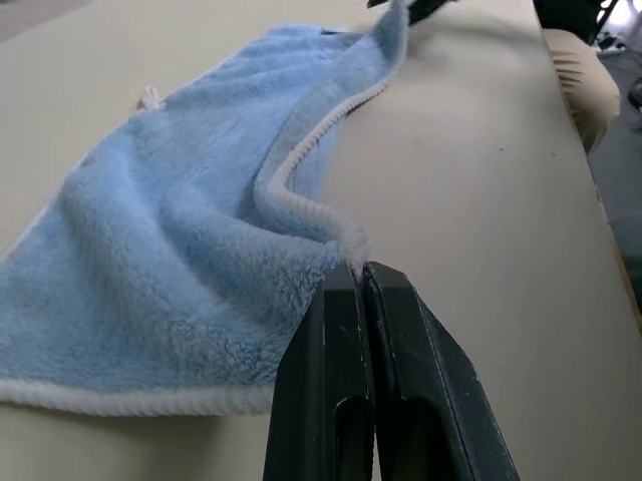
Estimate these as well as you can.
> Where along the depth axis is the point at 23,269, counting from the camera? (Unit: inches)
7.2 inches
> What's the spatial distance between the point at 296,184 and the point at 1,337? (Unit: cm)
15.3 centimeters
